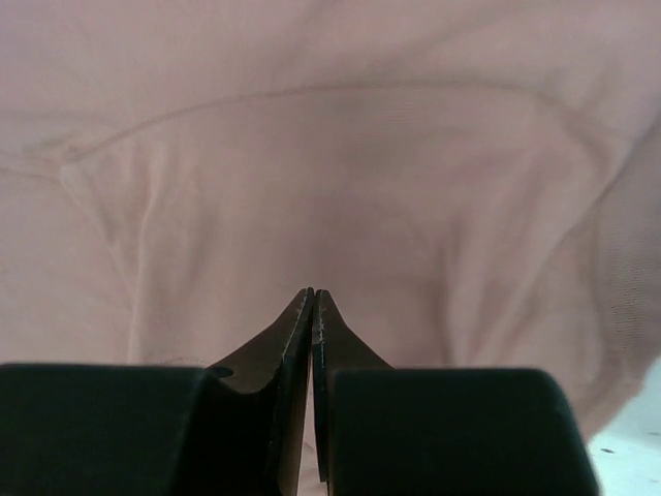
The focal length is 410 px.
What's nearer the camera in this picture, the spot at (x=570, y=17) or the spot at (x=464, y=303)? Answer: the spot at (x=570, y=17)
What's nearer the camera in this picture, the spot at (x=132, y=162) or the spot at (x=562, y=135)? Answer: the spot at (x=562, y=135)
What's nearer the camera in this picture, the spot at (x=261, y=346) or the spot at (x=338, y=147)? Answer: the spot at (x=261, y=346)
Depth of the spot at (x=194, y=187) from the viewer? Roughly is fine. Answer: 0.18 m
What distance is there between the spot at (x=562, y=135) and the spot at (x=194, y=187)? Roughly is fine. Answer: 0.15 m
